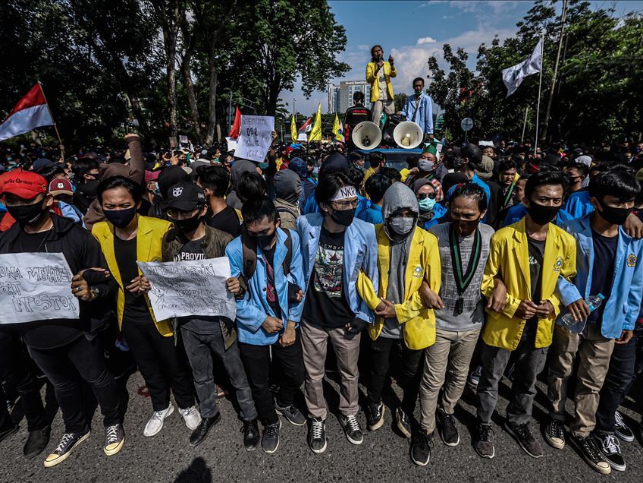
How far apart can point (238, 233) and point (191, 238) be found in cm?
72

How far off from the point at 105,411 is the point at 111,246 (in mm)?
1539

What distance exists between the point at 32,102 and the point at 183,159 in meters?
3.34

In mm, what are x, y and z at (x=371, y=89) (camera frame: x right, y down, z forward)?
(1565, -4652, 10400)

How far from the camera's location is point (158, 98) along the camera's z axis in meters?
34.1

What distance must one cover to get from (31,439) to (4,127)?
6512 millimetres

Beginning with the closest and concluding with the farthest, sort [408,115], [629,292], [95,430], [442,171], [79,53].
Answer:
[629,292]
[95,430]
[442,171]
[408,115]
[79,53]

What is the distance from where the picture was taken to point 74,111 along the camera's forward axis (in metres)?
22.0

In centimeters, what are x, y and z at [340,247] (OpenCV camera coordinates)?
(16, 5, 267)

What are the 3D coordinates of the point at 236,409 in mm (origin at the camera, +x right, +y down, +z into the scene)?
(-860, 1704, 3472)

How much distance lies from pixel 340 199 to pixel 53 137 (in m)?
35.3

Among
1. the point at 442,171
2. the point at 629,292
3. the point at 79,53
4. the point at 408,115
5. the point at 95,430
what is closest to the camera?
the point at 629,292

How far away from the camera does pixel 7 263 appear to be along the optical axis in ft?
8.07

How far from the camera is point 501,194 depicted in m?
4.68

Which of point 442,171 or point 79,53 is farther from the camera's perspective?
point 79,53

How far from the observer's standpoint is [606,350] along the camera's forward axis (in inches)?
104

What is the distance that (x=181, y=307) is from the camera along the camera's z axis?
2714 mm

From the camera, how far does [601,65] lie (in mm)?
13050

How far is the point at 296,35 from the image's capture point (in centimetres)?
2721

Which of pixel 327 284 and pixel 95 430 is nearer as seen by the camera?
pixel 327 284

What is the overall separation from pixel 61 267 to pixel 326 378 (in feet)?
9.07

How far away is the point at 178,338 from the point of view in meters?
3.13
